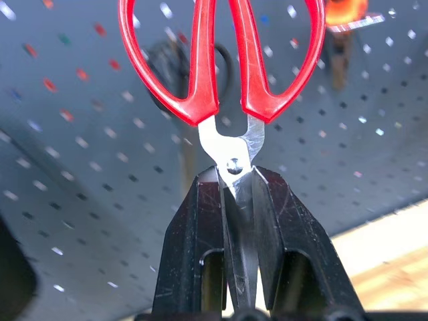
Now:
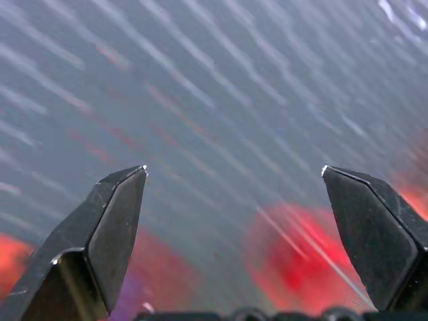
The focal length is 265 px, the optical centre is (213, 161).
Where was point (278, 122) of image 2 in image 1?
out of view
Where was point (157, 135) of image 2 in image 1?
out of view
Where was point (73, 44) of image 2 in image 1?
out of view
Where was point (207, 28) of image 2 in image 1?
out of view
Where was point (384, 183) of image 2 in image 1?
on the gripper
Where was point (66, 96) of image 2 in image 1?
out of view
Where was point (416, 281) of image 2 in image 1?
on the gripper
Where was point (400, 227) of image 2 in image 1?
on the gripper
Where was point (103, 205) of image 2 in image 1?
on the gripper
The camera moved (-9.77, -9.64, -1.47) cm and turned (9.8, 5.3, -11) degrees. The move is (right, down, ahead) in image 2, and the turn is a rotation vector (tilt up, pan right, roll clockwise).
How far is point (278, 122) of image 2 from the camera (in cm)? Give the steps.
Same point in image 1: out of view, so can't triangulate
Estimated depth ~ 20.3 cm
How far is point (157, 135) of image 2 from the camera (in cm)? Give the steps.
Same point in image 1: out of view, so can't triangulate
Estimated depth ~ 18.4 cm
